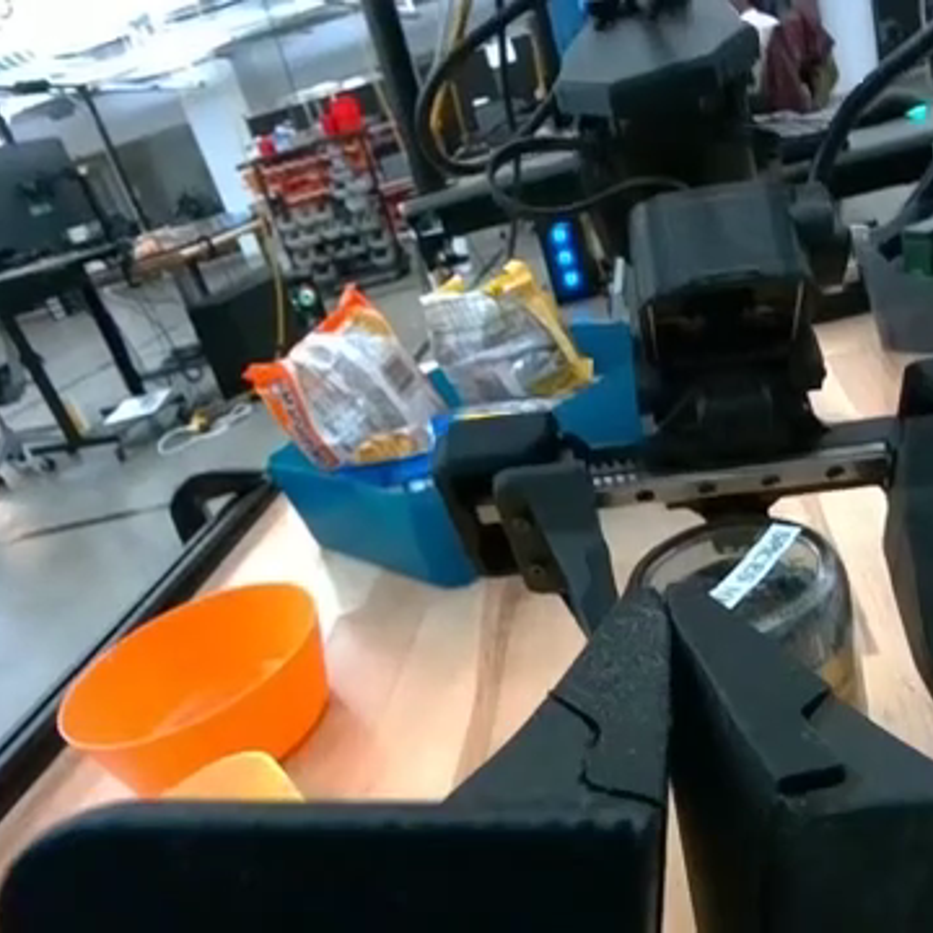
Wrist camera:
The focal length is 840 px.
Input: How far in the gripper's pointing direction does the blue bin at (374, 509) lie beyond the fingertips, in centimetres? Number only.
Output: 34.6
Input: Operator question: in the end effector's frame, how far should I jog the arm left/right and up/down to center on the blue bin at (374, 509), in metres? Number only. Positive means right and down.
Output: -0.128, 0.126
